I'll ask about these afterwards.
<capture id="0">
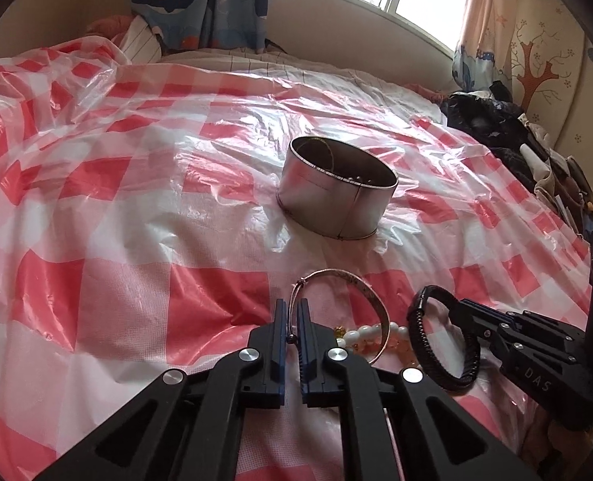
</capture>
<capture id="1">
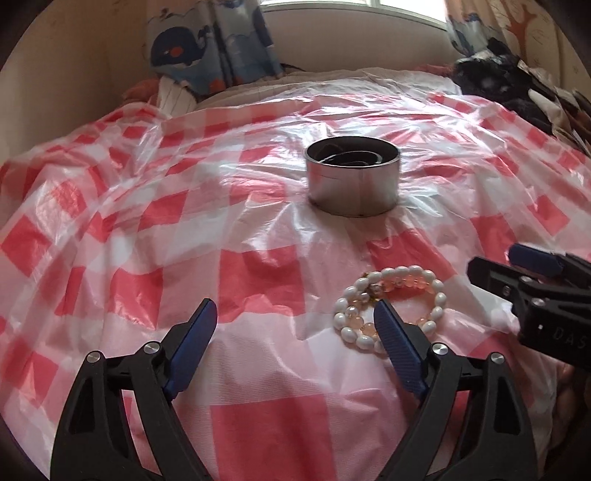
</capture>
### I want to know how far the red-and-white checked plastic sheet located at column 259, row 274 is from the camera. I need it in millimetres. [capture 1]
150 mm.

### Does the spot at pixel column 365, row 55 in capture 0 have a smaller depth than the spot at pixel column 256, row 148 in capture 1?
No.

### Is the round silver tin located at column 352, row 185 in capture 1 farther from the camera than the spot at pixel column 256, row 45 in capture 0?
No.

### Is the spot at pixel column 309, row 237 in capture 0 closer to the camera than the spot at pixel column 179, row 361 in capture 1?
No.

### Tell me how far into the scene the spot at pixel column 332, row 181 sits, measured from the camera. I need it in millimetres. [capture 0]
162 mm.

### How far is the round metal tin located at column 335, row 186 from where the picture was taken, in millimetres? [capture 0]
164 mm.

